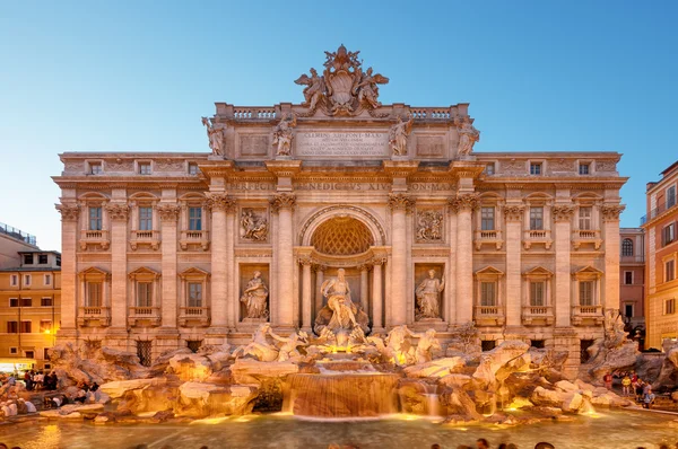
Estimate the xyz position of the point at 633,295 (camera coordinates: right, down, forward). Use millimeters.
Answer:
(25436, 6103, 46562)

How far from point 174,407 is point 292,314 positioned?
8.91 m

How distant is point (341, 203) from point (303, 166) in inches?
112

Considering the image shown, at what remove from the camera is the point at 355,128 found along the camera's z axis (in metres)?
29.4

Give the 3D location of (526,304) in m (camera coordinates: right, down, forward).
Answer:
(10.27, 4.38, 29.59)

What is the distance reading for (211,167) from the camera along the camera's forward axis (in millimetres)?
28016

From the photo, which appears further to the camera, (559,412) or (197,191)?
(197,191)

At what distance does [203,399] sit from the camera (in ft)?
63.5

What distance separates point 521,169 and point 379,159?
8.07 m

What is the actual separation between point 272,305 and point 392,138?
10.9 meters

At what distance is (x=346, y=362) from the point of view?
22.3 metres

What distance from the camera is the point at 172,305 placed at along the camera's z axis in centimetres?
2930

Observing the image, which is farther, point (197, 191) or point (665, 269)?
point (665, 269)

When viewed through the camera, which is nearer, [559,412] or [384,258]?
[559,412]

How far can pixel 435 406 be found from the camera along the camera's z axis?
1964 centimetres

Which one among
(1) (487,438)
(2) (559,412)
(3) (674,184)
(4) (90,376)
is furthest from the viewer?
(3) (674,184)

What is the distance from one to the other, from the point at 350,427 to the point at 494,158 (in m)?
18.0

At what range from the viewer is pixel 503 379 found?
2230cm

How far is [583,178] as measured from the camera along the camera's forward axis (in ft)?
96.9

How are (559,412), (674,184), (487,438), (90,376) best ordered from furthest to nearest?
1. (674,184)
2. (90,376)
3. (559,412)
4. (487,438)

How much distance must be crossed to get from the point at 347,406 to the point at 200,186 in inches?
617

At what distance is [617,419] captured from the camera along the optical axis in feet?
63.9

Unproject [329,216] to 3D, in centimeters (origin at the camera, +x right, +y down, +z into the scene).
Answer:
(-51, -45, 2888)
